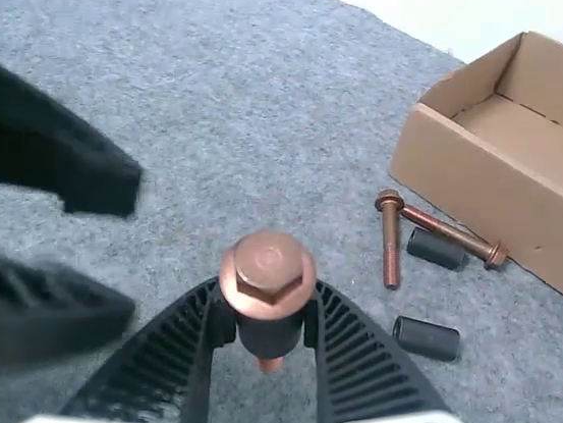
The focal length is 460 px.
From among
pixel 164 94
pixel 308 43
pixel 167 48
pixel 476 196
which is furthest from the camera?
pixel 308 43

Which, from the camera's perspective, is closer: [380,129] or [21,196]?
[21,196]

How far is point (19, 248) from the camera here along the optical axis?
0.28 meters

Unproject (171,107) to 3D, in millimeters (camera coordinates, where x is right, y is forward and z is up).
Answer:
(-91, 381, 86)

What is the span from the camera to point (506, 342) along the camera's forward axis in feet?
0.90

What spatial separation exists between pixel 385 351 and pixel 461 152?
235mm

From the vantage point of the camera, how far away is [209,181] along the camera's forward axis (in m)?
0.33

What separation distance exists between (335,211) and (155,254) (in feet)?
0.41

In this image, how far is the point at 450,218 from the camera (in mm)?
335

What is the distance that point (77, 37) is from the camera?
1.426 ft

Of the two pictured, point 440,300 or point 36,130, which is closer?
point 36,130

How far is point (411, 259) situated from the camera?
308mm

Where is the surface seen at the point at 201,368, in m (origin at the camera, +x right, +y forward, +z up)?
(-0.017, 0.097, -0.033)

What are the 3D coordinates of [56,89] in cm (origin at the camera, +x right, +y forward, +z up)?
(-18.5, 38.3, 10.1)

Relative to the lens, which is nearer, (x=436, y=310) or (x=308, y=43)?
(x=436, y=310)

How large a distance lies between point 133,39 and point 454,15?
0.33 meters

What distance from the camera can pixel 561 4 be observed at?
408mm

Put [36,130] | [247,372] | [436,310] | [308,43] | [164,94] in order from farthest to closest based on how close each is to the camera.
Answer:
[308,43] > [164,94] > [436,310] > [247,372] > [36,130]

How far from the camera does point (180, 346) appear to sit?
98mm

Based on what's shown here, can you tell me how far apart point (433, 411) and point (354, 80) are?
0.40 m

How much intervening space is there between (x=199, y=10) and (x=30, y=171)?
1.470ft

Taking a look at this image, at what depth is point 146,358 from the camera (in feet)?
0.30

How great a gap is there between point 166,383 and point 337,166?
28.6 cm
